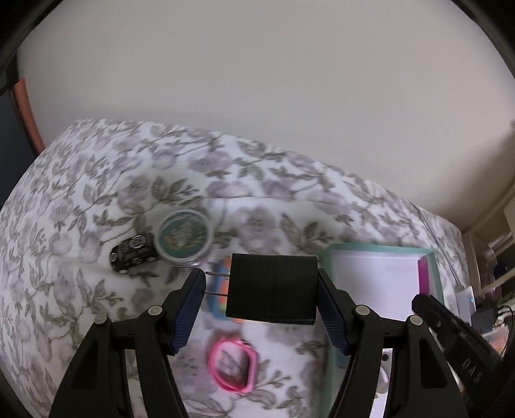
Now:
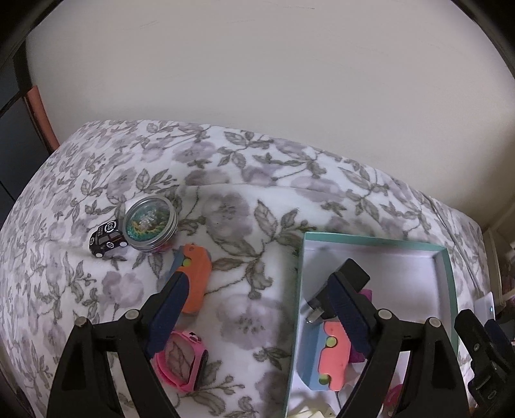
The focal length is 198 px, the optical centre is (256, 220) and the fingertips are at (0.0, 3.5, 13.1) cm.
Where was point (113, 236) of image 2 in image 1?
[142, 251]
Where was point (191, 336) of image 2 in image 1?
[244, 343]
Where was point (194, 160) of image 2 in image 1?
[212, 170]
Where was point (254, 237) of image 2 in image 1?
[284, 248]
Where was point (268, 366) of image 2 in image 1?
[308, 356]
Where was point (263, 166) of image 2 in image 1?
[280, 179]
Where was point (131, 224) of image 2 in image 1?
[165, 240]
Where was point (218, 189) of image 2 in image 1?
[245, 203]
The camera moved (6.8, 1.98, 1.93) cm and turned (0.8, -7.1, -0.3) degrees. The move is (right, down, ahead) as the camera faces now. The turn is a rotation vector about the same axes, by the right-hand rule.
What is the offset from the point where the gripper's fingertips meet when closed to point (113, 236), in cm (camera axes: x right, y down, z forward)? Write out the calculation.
In image 1: (142, 251)
Lens distortion: too large to triangulate
Depth ≈ 19.6 cm
Right of the camera ≈ -17.5 cm
Down from the camera ≈ 1.9 cm
Offset = (right, down, depth) − fingertips = (-17.5, 1.9, 19.6) − (0.0, 3.5, 13.1) = (-17.5, -1.6, 6.5) cm
Between the fingers? no
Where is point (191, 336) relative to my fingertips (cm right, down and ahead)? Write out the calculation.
In image 1: (244, 343)
Lens distortion: too large to triangulate
Depth ≈ 15.2 cm
Right of the camera ≈ -6.0 cm
Down from the camera ≈ 10.6 cm
Offset = (right, down, depth) − fingertips = (-6.0, 10.6, 15.2) − (0.0, 3.5, 13.1) = (-6.0, 7.1, 2.1) cm
Between the fingers? no
